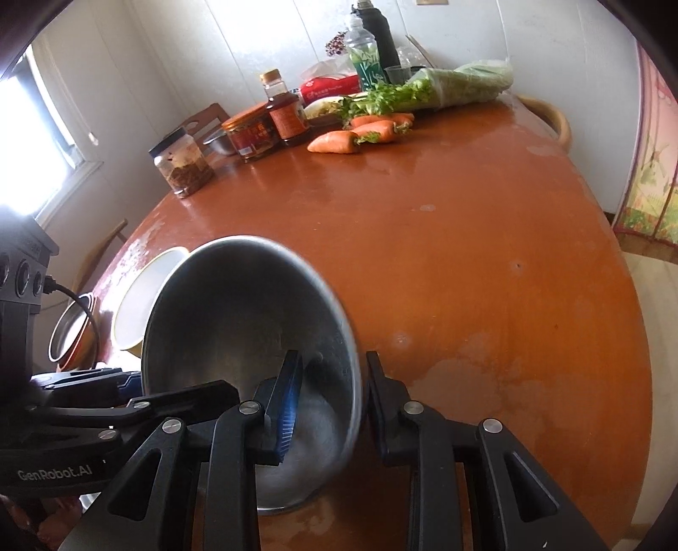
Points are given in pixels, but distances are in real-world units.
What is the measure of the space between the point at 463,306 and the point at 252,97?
4.601ft

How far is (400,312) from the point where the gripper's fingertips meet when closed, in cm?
5.7

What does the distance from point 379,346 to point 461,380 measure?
54mm

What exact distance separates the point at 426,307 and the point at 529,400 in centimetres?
8.8

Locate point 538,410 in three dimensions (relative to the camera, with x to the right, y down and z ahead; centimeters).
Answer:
(10.9, 6.4, 9.7)

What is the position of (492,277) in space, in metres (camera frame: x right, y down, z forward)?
(0.107, -0.008, 0.155)

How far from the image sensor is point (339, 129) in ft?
1.336

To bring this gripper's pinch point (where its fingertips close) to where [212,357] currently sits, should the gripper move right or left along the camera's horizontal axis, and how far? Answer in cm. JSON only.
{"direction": "left", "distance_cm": 7.0}

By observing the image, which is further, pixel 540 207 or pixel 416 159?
pixel 416 159

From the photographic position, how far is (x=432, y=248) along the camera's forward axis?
0.610ft

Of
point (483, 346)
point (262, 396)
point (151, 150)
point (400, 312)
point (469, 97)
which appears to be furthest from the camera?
point (151, 150)

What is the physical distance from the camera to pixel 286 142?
41.4cm

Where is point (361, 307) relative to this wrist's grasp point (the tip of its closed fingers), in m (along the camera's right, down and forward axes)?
(0.017, -0.025, 0.045)

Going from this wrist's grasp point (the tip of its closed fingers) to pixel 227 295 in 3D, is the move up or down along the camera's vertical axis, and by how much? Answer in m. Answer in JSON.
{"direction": "up", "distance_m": 0.034}

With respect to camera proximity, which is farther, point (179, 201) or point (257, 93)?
point (257, 93)

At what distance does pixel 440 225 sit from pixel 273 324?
15.4 cm

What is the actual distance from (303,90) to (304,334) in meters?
0.665

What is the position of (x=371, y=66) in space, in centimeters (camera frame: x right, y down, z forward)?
(8.0, -48.5, 41.0)

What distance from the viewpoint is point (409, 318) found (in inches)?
6.24

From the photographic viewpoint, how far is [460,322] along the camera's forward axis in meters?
0.145

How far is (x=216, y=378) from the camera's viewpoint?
0.435 ft

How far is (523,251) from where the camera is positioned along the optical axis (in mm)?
157

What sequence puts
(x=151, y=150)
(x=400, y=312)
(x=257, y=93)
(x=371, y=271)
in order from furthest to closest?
(x=257, y=93) > (x=151, y=150) > (x=371, y=271) > (x=400, y=312)

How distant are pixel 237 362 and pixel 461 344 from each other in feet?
0.418

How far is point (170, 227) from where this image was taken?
0.393 meters

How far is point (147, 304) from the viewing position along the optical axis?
0.731 feet

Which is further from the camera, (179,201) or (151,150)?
(179,201)
